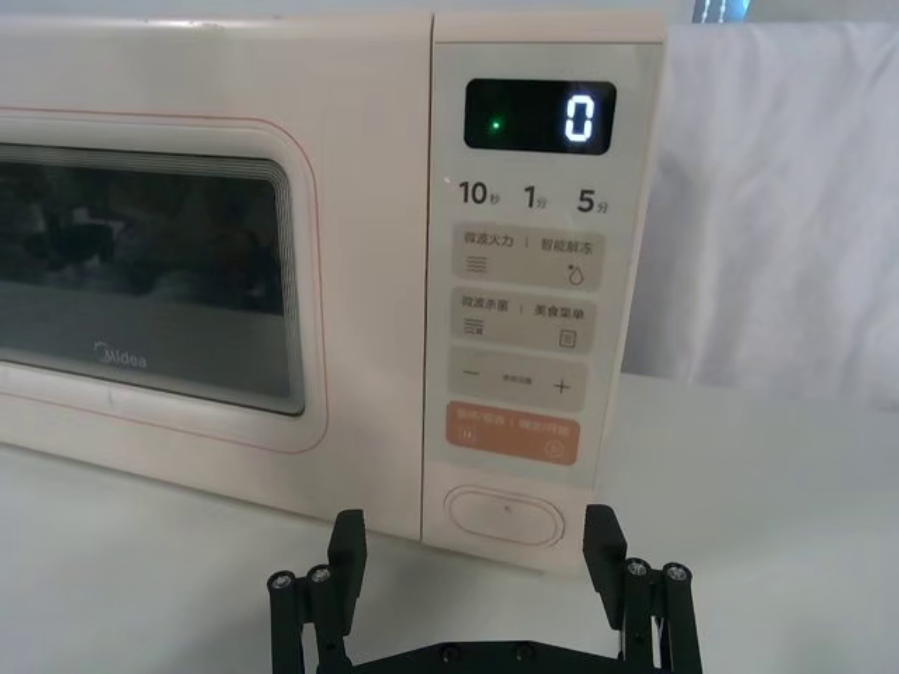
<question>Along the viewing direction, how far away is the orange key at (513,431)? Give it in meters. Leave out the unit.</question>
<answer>0.244</answer>
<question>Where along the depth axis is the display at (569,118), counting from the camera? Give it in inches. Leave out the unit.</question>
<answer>7.6</answer>
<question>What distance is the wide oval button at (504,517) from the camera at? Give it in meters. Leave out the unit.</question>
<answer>0.263</answer>
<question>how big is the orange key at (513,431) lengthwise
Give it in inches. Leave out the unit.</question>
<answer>2.3</answer>
